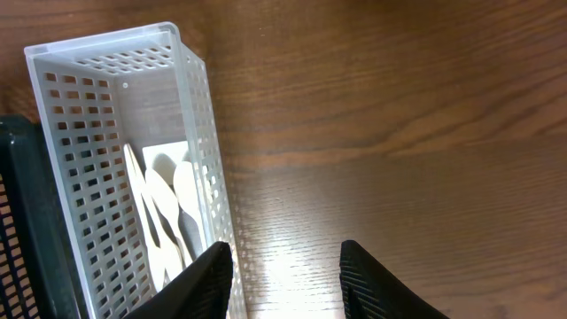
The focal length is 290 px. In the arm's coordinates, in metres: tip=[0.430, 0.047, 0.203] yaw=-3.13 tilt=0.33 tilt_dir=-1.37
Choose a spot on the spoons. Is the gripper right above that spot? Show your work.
Spoons: pixel (168, 213)
Going straight down, the gripper lands at: (295, 169)
Offset right in the picture ~ -0.136 m
Offset up in the picture ~ -0.048 m
Picture right, in the arm's axes = (cos(yaw), sin(yaw)) = (cos(-3.13), sin(-3.13)) = (-1.000, -0.012)
Picture up, in the arm's axes = (-sin(yaw), cos(yaw)) = (0.012, -1.000)
Move = offset right * picture right + offset up * picture up = -0.136 * (-1.000, -0.012) + (-0.048) * (0.012, -1.000) = (0.135, 0.050) m
Goal = tip + move = (0.430, 0.047) + (0.135, 0.050) = (0.565, 0.097) m
Distance to move = sqrt(0.135**2 + 0.050**2) = 0.144 m
Lined up (within 0.02 m)? 0.144 >= 0.02, so no
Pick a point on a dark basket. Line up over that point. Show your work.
Dark basket: pixel (18, 221)
Going straight down, the gripper lands at: (295, 169)
Offset right in the picture ~ -0.306 m
Offset up in the picture ~ -0.059 m
Picture right, in the arm's axes = (cos(yaw), sin(yaw)) = (cos(-3.13), sin(-3.13)) = (-1.000, -0.012)
Picture up, in the arm's axes = (-sin(yaw), cos(yaw)) = (0.012, -1.000)
Move = offset right * picture right + offset up * picture up = -0.306 * (-1.000, -0.012) + (-0.059) * (0.012, -1.000) = (0.305, 0.063) m
Goal = tip + move = (0.430, 0.047) + (0.305, 0.063) = (0.735, 0.110) m
Distance to move = sqrt(0.305**2 + 0.063**2) = 0.311 m
Lined up before moving (within 0.02 m)? 0.311 >= 0.02, so no
